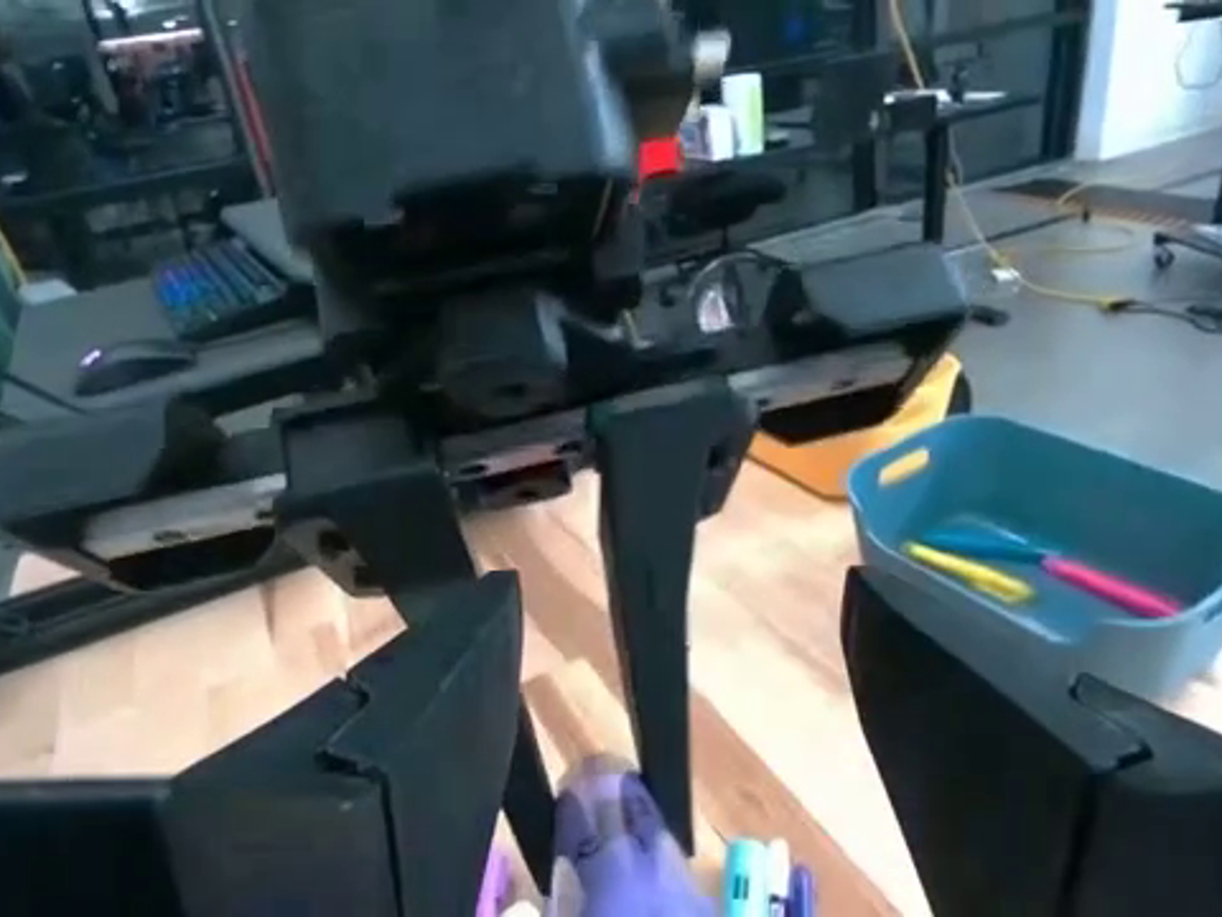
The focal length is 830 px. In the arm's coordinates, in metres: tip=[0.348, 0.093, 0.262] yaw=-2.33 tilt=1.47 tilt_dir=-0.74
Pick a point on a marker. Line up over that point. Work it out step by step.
Marker: pixel (777, 844)
Spot straight below the gripper: below the image
Error right in the image: about 0.015 m
Error up in the image: about 0.167 m
Image right, in the arm's axes = (cos(yaw), sin(yaw)) = (cos(-2.33), sin(-2.33)) = (-0.688, -0.725)
Image up, in the arm's axes = (-sin(yaw), cos(yaw)) = (0.725, -0.688)
Move = error right * image right + error up * image up = 0.015 * (-0.688, -0.725) + 0.167 * (0.725, -0.688) = (0.111, -0.126) m
Goal = tip + move = (0.348, 0.093) + (0.111, -0.126) = (0.459, -0.033) m
Distance to move = sqrt(0.111^2 + (-0.126)^2) = 0.168 m
Lined up before moving (within 0.02 m)? 0.168 >= 0.02, so no
